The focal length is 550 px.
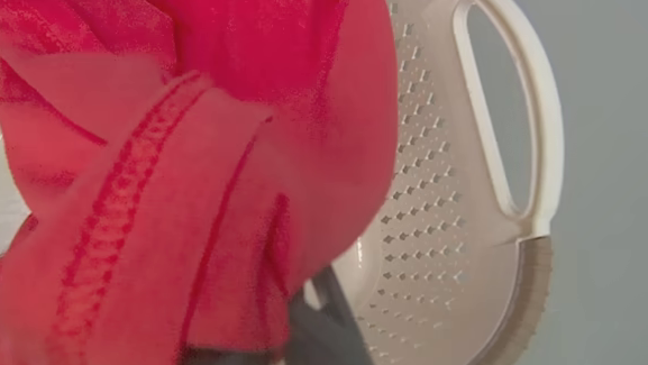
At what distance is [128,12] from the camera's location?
0.23 meters

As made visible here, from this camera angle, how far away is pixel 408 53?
296 millimetres

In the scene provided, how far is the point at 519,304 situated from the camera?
223 millimetres

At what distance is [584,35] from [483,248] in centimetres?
25.4

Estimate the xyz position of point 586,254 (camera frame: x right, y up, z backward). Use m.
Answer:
(0.184, -0.051, -0.398)

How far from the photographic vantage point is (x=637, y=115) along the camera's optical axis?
16.66 inches

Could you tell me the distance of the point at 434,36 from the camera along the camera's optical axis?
277 mm

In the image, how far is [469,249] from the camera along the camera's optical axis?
263mm

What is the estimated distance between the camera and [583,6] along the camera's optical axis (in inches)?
17.08

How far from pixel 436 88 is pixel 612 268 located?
0.706 ft

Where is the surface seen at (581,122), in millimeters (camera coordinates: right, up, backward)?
(186, 42, -415)

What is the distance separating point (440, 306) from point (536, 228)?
2.54 inches

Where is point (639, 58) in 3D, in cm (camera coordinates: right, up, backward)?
(23.6, 9.2, -43.2)

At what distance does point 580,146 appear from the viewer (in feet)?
1.35

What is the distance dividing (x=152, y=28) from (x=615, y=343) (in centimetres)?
36.2

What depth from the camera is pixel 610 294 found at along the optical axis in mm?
396
